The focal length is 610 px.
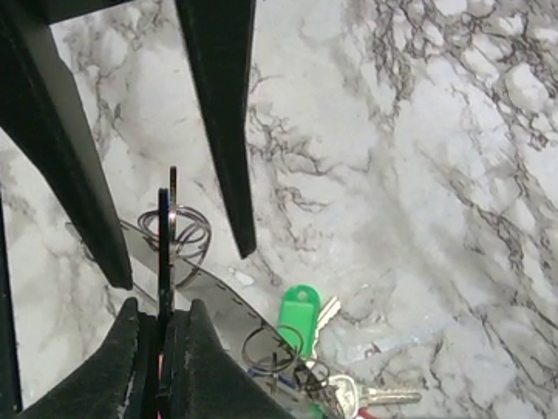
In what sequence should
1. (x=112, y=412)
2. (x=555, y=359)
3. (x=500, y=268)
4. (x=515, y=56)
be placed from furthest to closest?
(x=515, y=56)
(x=500, y=268)
(x=555, y=359)
(x=112, y=412)

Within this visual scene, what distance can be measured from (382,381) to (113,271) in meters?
0.223

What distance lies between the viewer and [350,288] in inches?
14.28

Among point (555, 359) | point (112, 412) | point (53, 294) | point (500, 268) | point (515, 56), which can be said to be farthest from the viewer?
point (515, 56)

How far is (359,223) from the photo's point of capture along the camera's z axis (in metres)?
0.383

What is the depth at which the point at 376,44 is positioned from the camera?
1.486 feet

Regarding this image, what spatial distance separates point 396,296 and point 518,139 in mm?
130

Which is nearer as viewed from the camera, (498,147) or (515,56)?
(498,147)

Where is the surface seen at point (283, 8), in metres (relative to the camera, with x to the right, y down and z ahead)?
(0.002, -0.157, 0.484)

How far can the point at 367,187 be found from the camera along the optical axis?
39.5cm

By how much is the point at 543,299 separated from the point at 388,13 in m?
0.236

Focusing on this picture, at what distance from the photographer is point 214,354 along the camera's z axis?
102mm

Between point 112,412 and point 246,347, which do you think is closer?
point 112,412

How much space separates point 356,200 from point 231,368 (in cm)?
30.3

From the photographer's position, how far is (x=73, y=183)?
0.436 feet

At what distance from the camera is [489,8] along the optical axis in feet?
1.497

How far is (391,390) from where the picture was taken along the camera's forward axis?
33.1 centimetres

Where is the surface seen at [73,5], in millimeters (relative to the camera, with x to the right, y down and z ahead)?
(-57, -56, 163)

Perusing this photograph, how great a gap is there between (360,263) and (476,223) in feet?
0.235

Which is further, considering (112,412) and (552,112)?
(552,112)

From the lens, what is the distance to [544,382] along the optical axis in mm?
325

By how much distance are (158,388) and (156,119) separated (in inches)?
14.85

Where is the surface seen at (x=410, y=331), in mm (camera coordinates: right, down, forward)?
(72, 68, 346)
